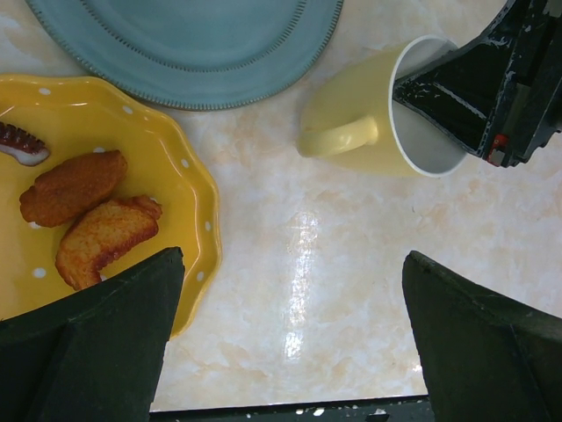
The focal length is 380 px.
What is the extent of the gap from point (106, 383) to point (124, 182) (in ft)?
0.618

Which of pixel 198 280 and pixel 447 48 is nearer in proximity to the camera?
pixel 447 48

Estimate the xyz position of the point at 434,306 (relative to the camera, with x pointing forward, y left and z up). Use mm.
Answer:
(114, -46, -29)

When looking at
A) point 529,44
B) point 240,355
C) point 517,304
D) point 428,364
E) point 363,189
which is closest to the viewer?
point 517,304

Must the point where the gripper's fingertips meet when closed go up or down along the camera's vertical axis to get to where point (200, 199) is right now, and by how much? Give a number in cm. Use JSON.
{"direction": "up", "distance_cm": 2.8}

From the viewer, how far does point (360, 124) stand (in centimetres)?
20.1

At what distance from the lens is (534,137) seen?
18.4 centimetres

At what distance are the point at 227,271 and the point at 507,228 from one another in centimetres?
28.7

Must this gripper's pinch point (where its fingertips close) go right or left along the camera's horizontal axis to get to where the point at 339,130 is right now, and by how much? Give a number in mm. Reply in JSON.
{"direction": "right", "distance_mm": 27}

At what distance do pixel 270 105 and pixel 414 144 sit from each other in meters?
0.112

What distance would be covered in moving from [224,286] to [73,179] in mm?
129

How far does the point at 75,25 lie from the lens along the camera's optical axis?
0.232m

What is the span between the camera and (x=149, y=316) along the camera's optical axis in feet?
0.386

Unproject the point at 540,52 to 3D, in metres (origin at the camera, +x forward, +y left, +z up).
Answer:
(0.171, -0.120, 0.073)

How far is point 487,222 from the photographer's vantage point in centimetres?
37.1

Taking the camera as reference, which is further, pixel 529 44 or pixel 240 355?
pixel 240 355

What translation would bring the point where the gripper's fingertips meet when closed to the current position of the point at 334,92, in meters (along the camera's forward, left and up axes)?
(0.086, -0.030, 0.093)

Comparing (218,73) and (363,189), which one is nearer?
(218,73)

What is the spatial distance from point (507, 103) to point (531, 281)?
0.290 metres

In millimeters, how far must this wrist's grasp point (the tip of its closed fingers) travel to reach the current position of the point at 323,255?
174

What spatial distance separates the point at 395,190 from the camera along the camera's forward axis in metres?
0.335

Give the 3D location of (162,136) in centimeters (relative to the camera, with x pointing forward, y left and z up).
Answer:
(25.7, 8.0, 5.0)

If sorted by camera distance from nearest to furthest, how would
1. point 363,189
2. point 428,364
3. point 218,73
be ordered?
point 428,364 < point 218,73 < point 363,189

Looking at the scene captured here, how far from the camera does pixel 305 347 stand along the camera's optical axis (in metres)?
0.321

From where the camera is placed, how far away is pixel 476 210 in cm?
36.5

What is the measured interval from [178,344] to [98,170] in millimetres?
140

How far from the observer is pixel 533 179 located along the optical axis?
1.261 ft
